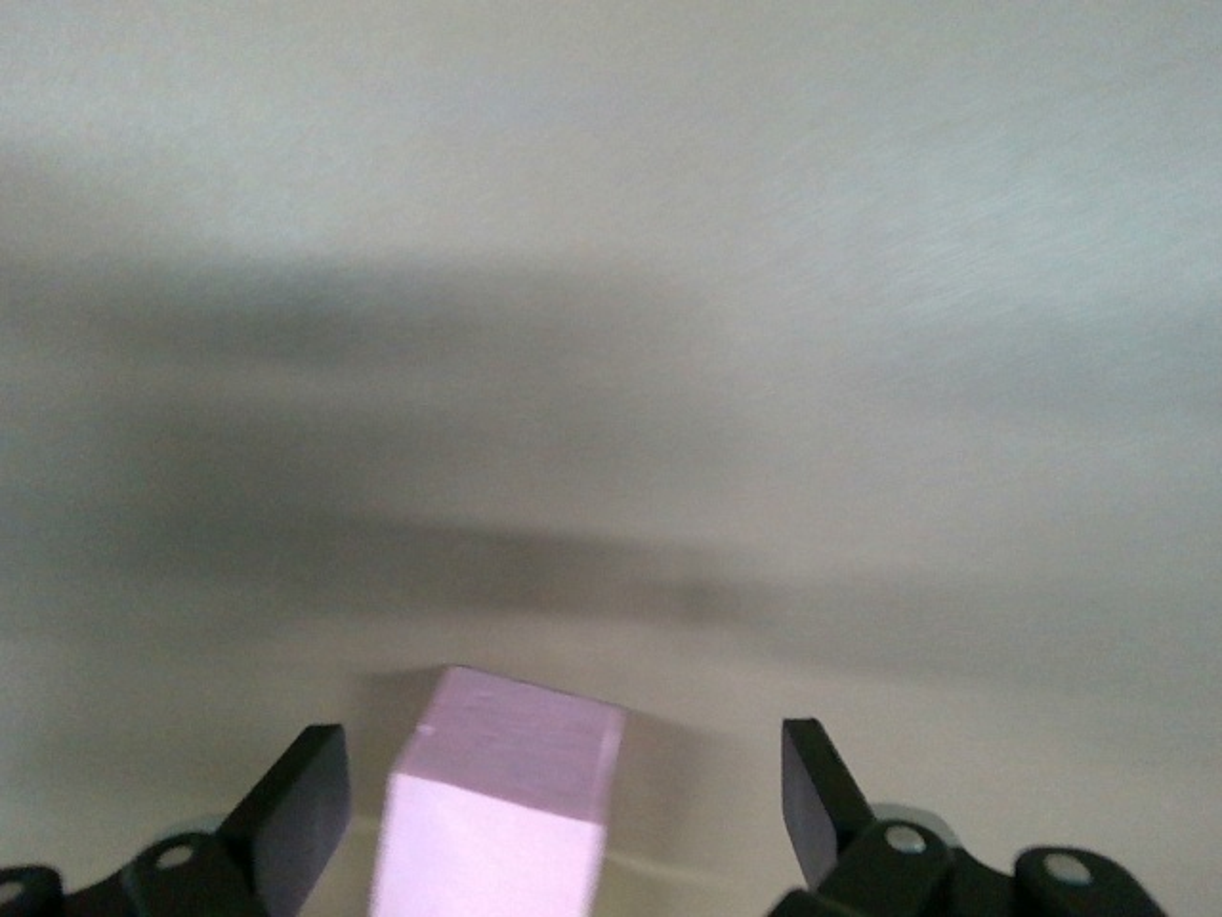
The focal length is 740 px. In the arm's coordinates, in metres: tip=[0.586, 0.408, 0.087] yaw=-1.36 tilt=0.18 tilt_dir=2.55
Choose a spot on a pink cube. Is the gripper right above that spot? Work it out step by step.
Pink cube: at (493, 820)
Where the gripper would land: (614, 577)
Error right in the picture ~ -0.028 m
Error up in the picture ~ -0.049 m
Picture right, in the arm's axes = (cos(yaw), sin(yaw)) = (cos(-1.36), sin(-1.36)) = (0.209, -0.978)
Picture up, in the arm's axes = (-sin(yaw), cos(yaw)) = (0.978, 0.209)
Move = error right * picture right + error up * picture up = -0.028 * (0.209, -0.978) + (-0.049) * (0.978, 0.209) = (-0.054, 0.017) m
Target = tip + move = (0.586, 0.408) + (-0.054, 0.017) = (0.532, 0.425) m
Distance to move = sqrt((-0.054)**2 + 0.017**2) = 0.057 m
Lined up (within 0.02 m)? 0.057 >= 0.02, so no
